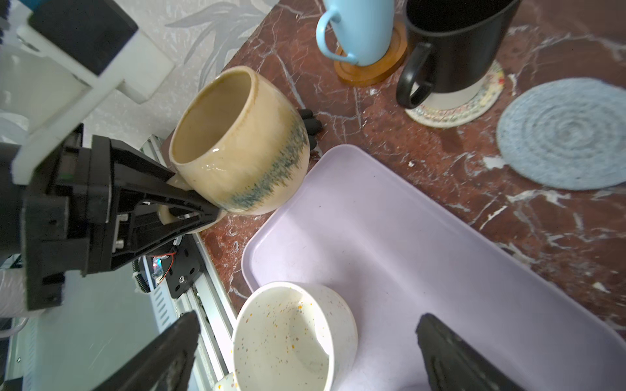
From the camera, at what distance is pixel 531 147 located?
213 mm

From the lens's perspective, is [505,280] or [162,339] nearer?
[162,339]

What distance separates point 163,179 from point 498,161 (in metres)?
0.31

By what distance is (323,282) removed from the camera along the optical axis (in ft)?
0.86

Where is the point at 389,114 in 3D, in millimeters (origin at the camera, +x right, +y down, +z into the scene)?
(115, -105, 299)

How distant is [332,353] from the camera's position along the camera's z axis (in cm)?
14.8

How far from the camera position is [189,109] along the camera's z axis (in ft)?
0.61

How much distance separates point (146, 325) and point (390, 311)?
38.4 centimetres

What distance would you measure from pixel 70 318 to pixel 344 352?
619 mm

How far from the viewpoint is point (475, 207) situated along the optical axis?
222 millimetres

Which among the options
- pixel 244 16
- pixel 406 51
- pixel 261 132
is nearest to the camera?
pixel 261 132

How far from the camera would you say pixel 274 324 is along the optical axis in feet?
0.75

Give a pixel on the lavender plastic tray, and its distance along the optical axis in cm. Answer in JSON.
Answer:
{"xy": [406, 237], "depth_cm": 23.8}

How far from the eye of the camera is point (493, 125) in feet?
0.79

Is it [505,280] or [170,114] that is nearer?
[505,280]

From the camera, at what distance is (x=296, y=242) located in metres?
0.29

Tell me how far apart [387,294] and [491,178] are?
0.504 ft

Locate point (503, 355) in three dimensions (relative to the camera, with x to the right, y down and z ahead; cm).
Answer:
(16.2, 12.1, 17.9)
